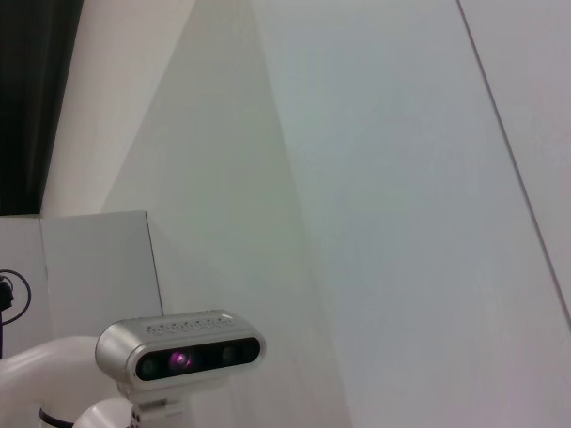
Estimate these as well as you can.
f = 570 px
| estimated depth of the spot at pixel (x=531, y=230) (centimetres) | 55.9 |
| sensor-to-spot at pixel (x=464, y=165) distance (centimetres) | 63.9 |
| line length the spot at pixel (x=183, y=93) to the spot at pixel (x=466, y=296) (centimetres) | 106.6 |
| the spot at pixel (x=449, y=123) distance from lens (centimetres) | 65.9 |
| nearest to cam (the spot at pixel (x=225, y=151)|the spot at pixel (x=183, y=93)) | spot at pixel (x=225, y=151) |
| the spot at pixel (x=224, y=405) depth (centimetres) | 130.0 |
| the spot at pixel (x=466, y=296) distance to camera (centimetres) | 63.5 |
